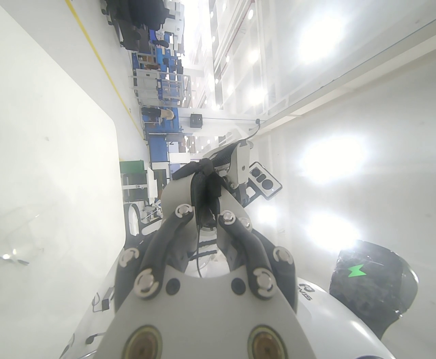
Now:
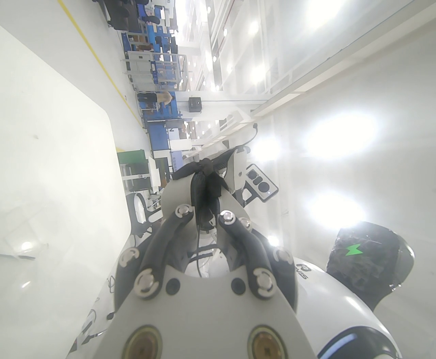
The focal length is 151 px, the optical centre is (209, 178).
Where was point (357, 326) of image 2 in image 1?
[366, 356]
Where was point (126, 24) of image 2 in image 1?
[137, 46]
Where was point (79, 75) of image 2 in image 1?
[88, 87]
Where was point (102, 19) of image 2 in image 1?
[115, 40]
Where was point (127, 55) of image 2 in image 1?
[135, 73]
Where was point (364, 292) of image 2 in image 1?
[370, 318]
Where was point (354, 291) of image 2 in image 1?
[359, 316]
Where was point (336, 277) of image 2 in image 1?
[340, 299]
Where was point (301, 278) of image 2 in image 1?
[305, 298]
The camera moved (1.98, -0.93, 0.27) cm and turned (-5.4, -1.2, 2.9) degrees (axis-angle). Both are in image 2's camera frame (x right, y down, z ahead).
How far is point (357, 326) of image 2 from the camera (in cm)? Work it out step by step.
In image 1: (366, 356)
Lens distortion: small
Without the rotation = (366, 356) rotated by (5.4, 1.2, -2.9) degrees = (365, 321)
Shift in x = 365 − 357 = 8 px, too small to triangulate
Depth by eye ≈ 30.7 cm
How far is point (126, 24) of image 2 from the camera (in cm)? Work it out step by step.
In image 1: (137, 46)
Lens distortion: small
Without the rotation = (137, 46) rotated by (5.4, 1.2, -2.9) degrees = (127, 24)
Shift in x = 127 − 126 = 1 px, too small to triangulate
Depth by eye ≈ 300.6 cm
